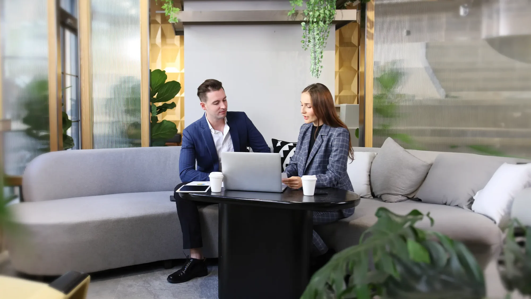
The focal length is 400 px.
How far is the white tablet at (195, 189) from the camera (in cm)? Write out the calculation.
Opposite edges: (179, 188), (208, 189)
Real span ≈ 15.1 cm
Apparent span = sqrt((208 - 179)^2 + (189 - 188)^2) = 29 px
Depth = focal length * real span / apparent span = 400 * 15.1 / 29 = 208.3 cm
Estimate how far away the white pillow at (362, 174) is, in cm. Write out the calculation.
Opposite edges: (365, 151), (362, 197)
Real span ≈ 33.9 cm
Apparent span = sqrt((365 - 362)^2 + (197 - 151)^2) = 46 px
Depth = focal length * real span / apparent span = 400 * 33.9 / 46 = 294.8 cm
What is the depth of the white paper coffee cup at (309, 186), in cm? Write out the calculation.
Opposite edges: (308, 175), (308, 195)
Real span ≈ 9.9 cm
Apparent span = 195 - 175 = 20 px
Depth = focal length * real span / apparent span = 400 * 9.9 / 20 = 198.0 cm
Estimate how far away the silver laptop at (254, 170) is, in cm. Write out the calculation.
Opposite edges: (221, 171), (281, 173)
Real span ≈ 29.5 cm
Apparent span = sqrt((281 - 221)^2 + (173 - 171)^2) = 60 px
Depth = focal length * real span / apparent span = 400 * 29.5 / 60 = 196.7 cm
